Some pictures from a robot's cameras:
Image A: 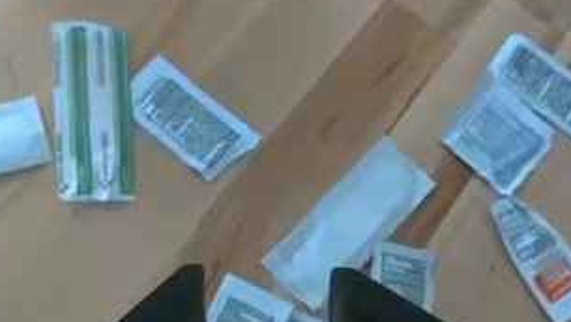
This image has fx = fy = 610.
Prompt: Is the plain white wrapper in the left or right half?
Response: right

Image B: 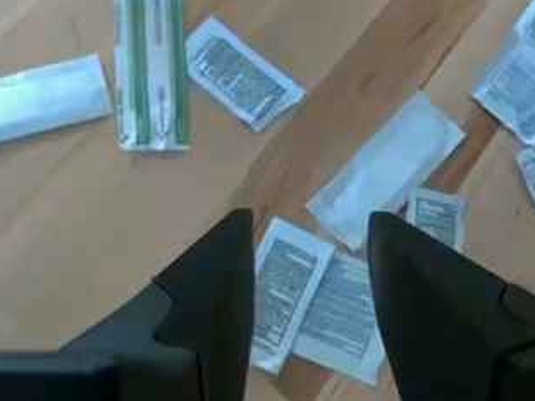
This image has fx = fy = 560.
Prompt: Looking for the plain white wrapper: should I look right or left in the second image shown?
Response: right

